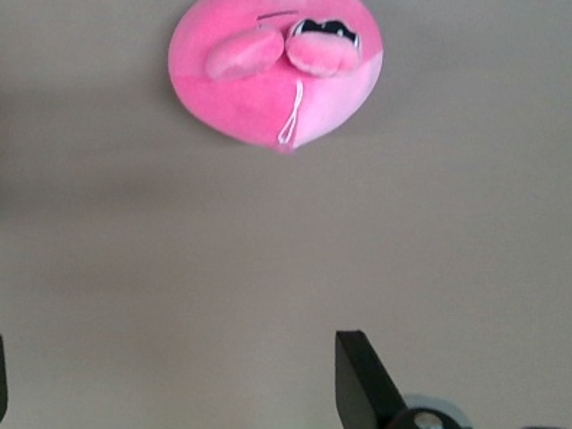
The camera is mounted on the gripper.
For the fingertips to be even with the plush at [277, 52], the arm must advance 0.265 m.
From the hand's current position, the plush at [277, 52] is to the right.
